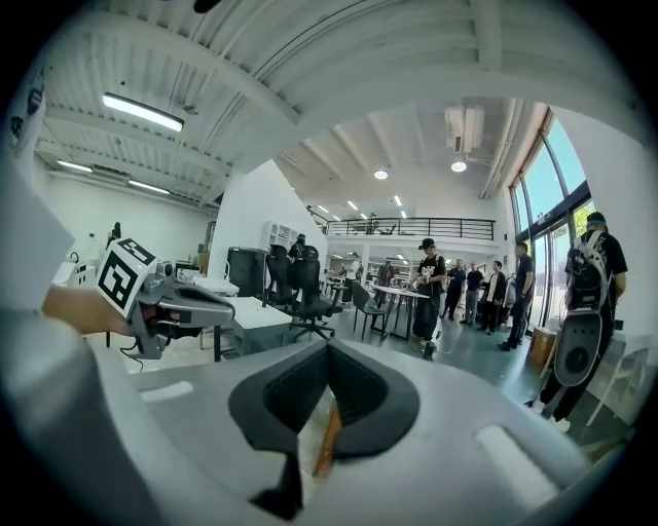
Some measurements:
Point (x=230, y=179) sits 2.20 m from the camera.
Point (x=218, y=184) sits 2.68 m from the camera.
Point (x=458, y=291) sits 3.70 m from the camera.
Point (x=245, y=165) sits 2.11 m from the camera.
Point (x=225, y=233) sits 2.28 m from the camera.
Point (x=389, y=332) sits 2.34 m from the camera.
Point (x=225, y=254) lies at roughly 2.28 m from the camera.
